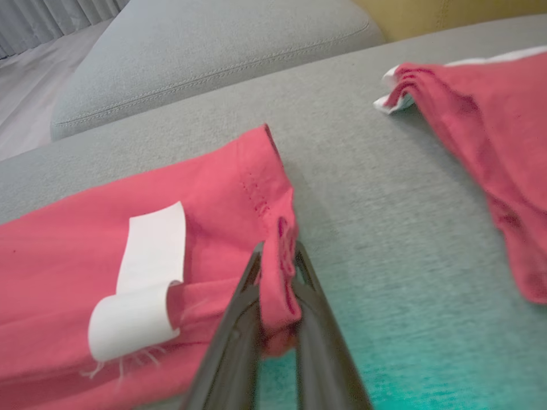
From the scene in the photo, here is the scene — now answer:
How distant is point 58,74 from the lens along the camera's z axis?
1920mm

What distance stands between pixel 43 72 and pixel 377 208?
276.9cm

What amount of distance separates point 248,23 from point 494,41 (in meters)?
0.339

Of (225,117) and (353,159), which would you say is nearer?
(353,159)

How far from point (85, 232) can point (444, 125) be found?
0.175m

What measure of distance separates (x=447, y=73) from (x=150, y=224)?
0.486 feet

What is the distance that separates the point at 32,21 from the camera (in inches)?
109.41

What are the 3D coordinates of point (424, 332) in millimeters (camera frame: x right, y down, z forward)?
(50, 42, 88)

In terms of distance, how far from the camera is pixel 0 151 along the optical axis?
127.8 cm

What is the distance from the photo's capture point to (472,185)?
12.5 centimetres

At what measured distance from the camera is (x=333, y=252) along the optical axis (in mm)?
113

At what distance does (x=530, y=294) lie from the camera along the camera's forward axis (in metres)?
0.088

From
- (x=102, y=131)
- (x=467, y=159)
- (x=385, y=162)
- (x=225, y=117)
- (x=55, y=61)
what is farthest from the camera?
(x=55, y=61)

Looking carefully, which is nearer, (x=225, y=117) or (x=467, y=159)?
(x=467, y=159)

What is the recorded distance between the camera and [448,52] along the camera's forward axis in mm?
228

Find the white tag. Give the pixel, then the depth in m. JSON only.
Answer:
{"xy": [153, 244], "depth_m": 0.115}

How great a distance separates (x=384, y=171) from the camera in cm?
14.1

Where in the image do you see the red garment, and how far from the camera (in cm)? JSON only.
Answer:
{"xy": [25, 273], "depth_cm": 12.2}

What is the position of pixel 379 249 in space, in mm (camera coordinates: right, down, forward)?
(43, 18, 111)
